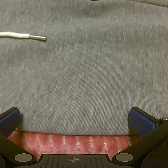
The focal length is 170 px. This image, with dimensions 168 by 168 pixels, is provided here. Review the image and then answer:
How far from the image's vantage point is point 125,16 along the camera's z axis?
0.796 feet

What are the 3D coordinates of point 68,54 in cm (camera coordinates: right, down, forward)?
(-2.0, -3.8, 21.4)

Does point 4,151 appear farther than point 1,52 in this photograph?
No

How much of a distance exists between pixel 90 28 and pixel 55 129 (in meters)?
0.143

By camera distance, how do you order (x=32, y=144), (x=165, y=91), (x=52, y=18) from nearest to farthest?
1. (x=32, y=144)
2. (x=165, y=91)
3. (x=52, y=18)

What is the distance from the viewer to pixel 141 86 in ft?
0.652

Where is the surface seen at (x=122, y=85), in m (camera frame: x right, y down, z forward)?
(0.046, 0.003, 0.198)

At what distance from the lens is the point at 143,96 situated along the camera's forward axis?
0.632 feet

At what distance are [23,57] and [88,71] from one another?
3.45 inches

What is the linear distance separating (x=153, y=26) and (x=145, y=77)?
0.090 m

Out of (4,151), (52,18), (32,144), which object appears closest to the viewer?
(4,151)

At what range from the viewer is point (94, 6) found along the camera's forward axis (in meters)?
0.246

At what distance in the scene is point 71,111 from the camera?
0.597 feet

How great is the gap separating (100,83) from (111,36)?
0.238 feet

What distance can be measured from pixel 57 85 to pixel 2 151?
0.134 meters

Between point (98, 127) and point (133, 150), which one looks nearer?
point (133, 150)

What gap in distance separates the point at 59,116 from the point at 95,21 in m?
0.148

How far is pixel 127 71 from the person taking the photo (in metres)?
0.207

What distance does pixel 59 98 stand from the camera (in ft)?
0.621

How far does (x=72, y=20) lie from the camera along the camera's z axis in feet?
0.784

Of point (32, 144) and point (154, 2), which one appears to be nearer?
point (32, 144)

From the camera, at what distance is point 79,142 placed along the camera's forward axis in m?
0.171

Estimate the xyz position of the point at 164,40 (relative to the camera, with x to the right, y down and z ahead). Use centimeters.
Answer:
(12.3, -6.3, 22.9)
